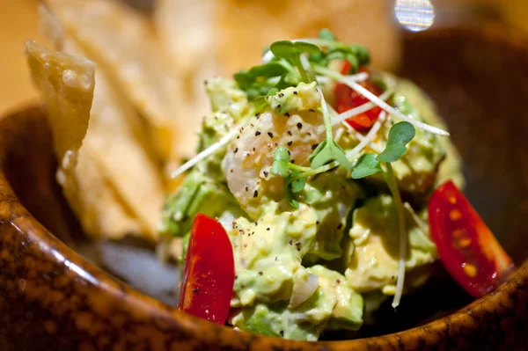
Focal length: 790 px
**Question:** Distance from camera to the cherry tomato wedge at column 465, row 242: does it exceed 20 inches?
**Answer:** no

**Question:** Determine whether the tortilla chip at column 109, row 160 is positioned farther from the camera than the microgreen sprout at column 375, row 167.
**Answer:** yes

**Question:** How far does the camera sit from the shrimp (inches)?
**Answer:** 7.3

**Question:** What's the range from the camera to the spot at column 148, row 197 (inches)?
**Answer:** 10.5

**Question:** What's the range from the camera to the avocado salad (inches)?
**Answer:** 7.3

